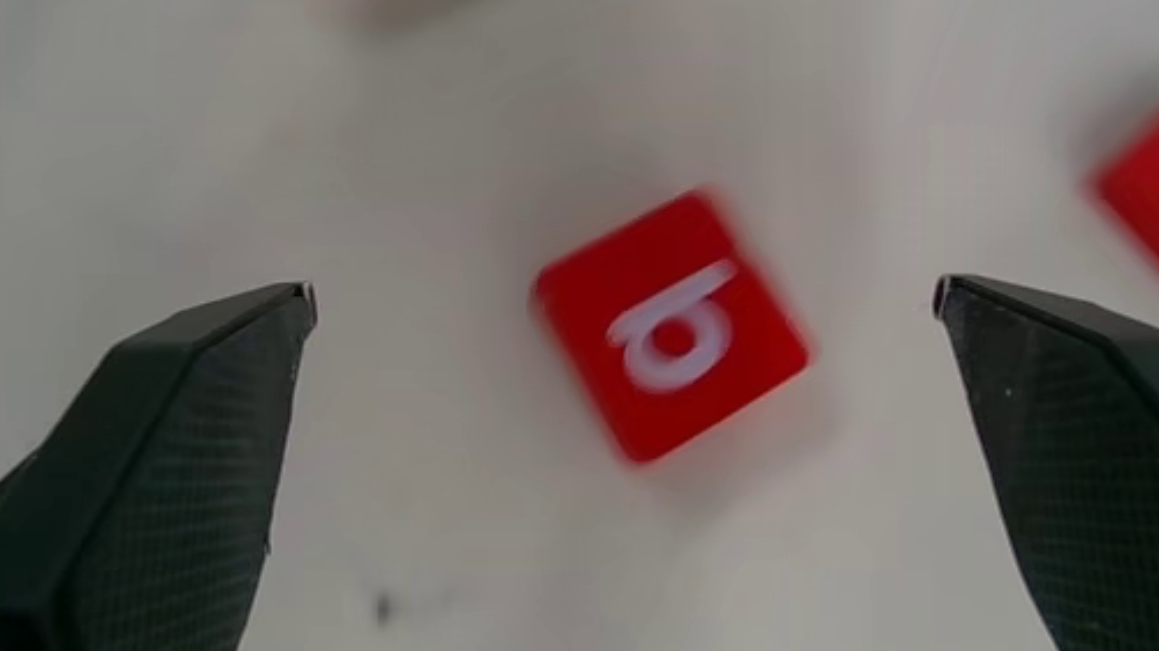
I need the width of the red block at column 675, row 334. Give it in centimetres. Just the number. 3.1
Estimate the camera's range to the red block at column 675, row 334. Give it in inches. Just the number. 5.2
